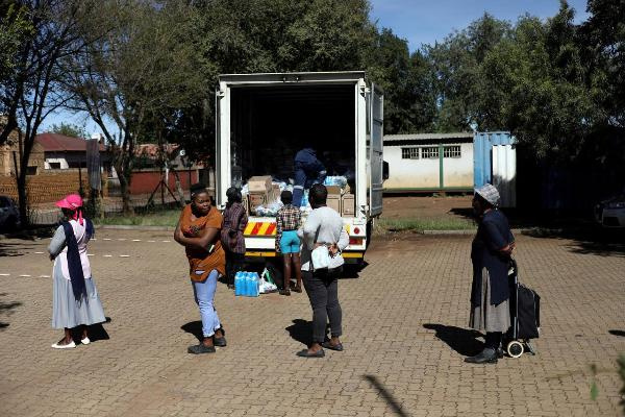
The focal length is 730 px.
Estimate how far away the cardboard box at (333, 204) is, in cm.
1218.0
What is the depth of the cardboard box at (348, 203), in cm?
1213.3
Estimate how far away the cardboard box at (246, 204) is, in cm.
1251.6
